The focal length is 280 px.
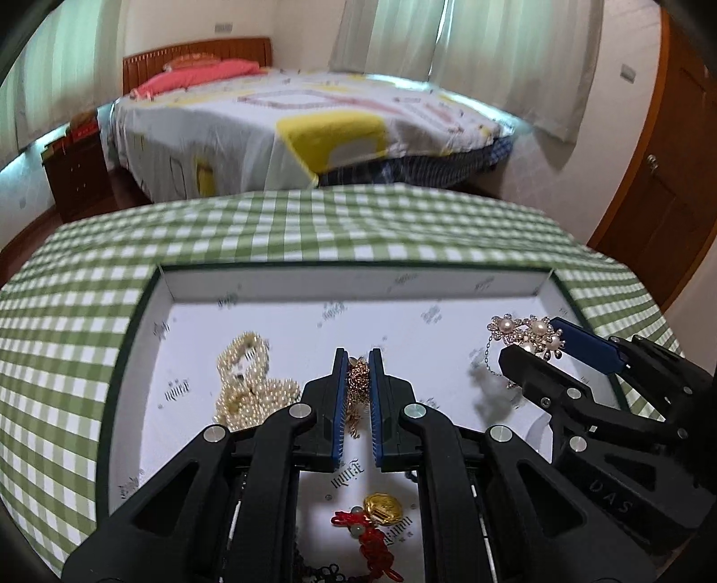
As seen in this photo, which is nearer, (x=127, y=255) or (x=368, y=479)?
(x=368, y=479)

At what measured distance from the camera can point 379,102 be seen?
605 millimetres

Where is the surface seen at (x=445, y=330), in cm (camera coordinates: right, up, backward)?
(6.3, -3.0, -19.3)

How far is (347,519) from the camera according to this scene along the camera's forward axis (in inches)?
3.74

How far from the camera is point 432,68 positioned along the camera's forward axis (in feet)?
4.005

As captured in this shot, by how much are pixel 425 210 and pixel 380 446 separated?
33.6 centimetres

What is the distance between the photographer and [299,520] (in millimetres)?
97

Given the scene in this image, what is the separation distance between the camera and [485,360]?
0.170 m

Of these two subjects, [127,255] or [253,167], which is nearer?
[127,255]

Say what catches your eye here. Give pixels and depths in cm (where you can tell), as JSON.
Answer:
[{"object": "gold chain", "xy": [357, 381]}, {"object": "wooden nightstand", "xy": [76, 175]}, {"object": "white tray", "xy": [135, 341], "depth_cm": 12.1}, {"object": "bed", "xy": [291, 121], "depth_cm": 32.2}, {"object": "wooden door", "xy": [663, 157]}, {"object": "pearl necklace", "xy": [249, 386]}]

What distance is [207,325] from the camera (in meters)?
0.167

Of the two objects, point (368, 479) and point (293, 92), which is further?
point (293, 92)

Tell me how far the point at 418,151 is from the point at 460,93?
3.513 ft

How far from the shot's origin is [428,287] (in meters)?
0.205

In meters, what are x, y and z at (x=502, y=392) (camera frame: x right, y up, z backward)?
(0.099, -0.070, -0.162)

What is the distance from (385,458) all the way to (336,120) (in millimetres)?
424

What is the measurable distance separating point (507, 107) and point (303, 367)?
5.106ft

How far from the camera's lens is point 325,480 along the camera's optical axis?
115 millimetres
